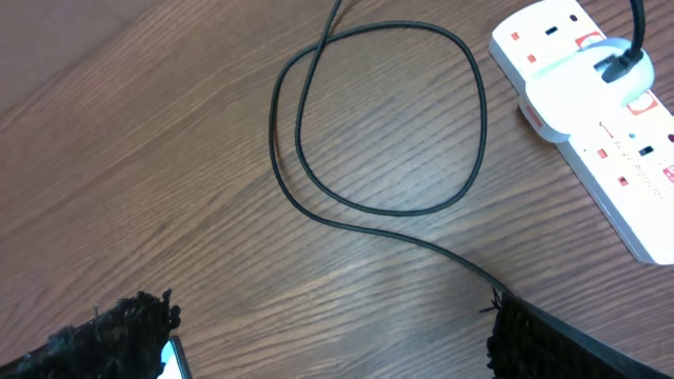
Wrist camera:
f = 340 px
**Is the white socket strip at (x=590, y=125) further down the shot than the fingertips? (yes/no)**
no

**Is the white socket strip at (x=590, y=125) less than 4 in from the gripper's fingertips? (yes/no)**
no

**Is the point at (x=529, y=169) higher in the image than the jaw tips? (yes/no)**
yes

